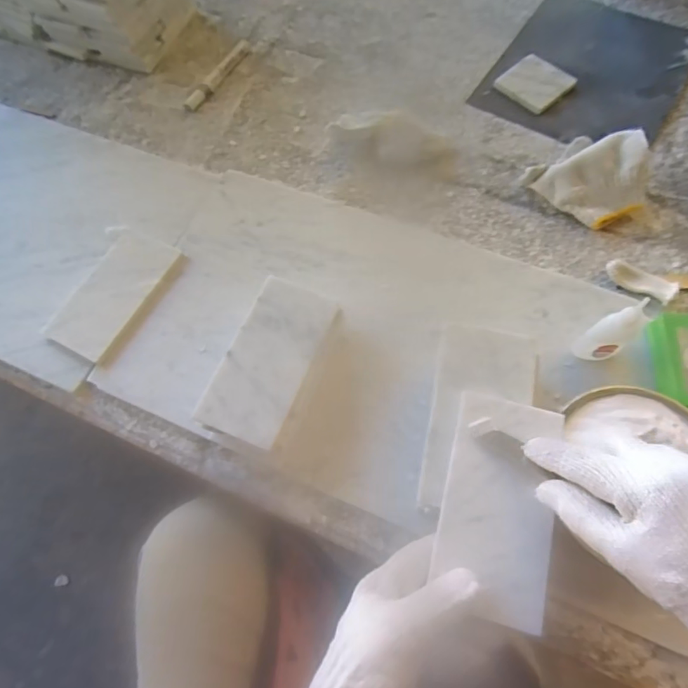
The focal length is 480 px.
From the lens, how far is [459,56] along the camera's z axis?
653 millimetres

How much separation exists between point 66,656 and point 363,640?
4.061ft

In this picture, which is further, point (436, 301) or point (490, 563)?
point (436, 301)

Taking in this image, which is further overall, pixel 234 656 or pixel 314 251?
pixel 314 251

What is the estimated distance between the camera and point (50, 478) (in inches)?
52.42

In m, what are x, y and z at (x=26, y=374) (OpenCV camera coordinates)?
(-0.342, 0.033, 0.513)

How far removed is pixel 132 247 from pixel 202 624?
15.97 inches

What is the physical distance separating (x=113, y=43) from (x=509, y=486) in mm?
730

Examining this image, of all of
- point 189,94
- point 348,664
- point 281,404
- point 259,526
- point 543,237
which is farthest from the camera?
point 189,94

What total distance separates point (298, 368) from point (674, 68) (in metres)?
0.64

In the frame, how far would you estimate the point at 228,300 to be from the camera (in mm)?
516

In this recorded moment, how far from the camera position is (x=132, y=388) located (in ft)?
1.61

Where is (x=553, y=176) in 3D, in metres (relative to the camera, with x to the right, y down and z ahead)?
(0.233, -0.187, 0.531)

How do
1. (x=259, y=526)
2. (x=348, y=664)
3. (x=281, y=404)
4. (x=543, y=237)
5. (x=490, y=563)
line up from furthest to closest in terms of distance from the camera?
(x=543, y=237)
(x=259, y=526)
(x=281, y=404)
(x=490, y=563)
(x=348, y=664)

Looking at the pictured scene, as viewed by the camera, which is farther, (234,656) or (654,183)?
(654,183)

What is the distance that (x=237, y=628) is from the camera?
0.44m

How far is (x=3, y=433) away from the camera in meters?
1.36

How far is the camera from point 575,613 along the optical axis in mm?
392

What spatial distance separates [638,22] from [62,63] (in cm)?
82.9

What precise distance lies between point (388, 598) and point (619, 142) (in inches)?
20.02

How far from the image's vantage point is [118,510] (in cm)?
131.6

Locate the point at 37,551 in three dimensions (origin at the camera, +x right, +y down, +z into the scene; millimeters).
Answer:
(-803, 543, 1250)

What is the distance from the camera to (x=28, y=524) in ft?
4.19
